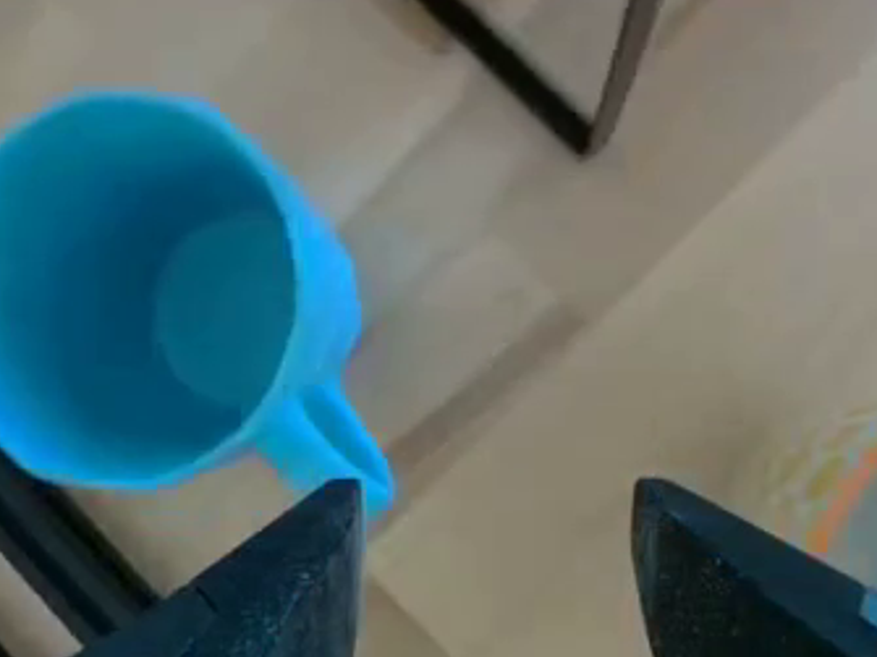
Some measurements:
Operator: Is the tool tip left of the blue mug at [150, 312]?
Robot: Nope
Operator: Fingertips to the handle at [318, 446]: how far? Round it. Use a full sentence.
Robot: The handle at [318, 446] sits 8cm from the gripper's fingertips.
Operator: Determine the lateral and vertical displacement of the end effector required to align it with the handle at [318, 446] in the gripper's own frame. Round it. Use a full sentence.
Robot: The in-plane displacement from the gripper axis to the handle at [318, 446] amounts to 3cm to the left and 3cm down.
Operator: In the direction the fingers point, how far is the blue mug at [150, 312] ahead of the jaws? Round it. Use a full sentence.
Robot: The gripper's remaining advance to be level with the blue mug at [150, 312] is 16cm.
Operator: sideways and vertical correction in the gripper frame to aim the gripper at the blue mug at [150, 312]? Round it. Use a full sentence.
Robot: To center the blue mug at [150, 312] on the tool axis, the gripper moves 10cm to the left and 2cm down.
